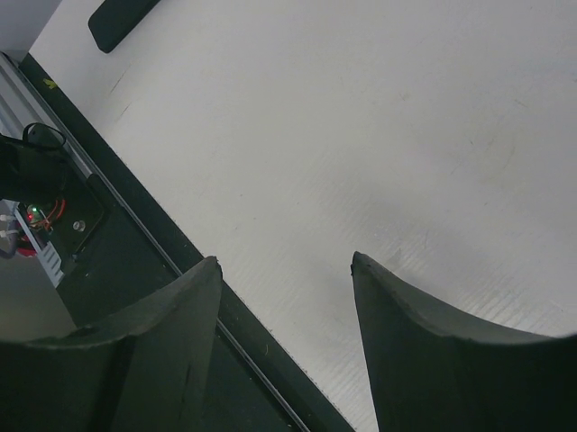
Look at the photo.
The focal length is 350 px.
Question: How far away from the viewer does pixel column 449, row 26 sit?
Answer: About 28.8 cm.

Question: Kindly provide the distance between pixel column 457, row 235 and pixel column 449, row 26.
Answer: About 17.4 cm.

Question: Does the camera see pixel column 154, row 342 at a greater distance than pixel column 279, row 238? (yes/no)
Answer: No.

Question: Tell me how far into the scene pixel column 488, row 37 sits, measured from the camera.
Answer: About 27.5 cm.

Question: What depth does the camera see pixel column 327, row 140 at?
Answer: About 31.3 cm.

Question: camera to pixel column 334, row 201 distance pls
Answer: About 30.0 cm.

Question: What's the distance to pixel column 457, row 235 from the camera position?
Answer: About 25.9 cm.

